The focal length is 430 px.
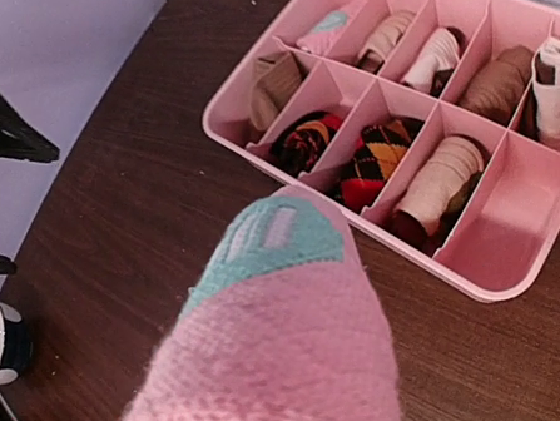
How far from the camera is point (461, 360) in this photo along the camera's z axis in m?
0.296

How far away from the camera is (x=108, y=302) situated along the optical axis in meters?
0.459

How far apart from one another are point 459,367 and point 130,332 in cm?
32.8

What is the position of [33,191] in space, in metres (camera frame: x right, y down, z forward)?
(-0.401, -0.027, 0.612)

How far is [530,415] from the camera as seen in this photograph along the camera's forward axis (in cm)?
25.7

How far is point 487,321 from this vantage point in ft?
0.978

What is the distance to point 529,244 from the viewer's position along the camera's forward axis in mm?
301

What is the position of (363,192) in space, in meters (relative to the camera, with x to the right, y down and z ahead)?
(0.065, -0.014, 0.323)

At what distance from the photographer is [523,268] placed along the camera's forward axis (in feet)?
0.973

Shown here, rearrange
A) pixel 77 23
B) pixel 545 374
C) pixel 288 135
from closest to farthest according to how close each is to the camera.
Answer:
pixel 545 374 < pixel 288 135 < pixel 77 23

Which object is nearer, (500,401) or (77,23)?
(500,401)

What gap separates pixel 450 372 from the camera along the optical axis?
0.296m

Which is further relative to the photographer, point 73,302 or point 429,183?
point 73,302

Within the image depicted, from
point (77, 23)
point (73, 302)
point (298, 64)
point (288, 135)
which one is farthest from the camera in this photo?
point (77, 23)

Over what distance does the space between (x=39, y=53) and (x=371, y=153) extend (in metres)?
0.545

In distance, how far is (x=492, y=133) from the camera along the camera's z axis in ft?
0.949

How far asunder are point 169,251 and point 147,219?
57mm

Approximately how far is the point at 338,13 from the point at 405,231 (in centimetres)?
22.6

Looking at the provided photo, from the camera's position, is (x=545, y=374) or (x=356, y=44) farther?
(x=356, y=44)

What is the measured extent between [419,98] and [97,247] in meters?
0.408

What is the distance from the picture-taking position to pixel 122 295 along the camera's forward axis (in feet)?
1.490

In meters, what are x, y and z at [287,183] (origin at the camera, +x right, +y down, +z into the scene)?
(0.006, -0.020, 0.318)

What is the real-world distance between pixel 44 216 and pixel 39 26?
0.298 metres
